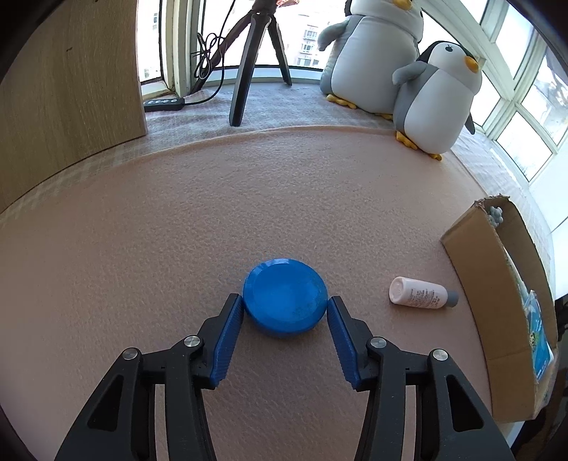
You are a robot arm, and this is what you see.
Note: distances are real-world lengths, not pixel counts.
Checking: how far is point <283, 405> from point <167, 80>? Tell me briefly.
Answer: Just about 431 millimeters.
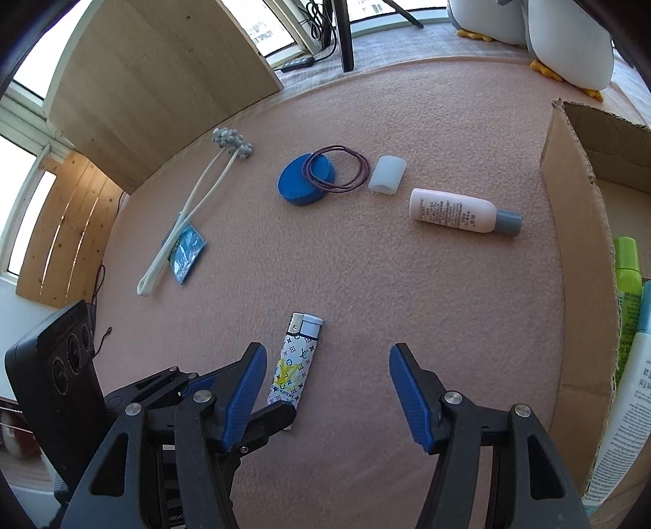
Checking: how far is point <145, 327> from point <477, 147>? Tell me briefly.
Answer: Just about 426 millimeters.
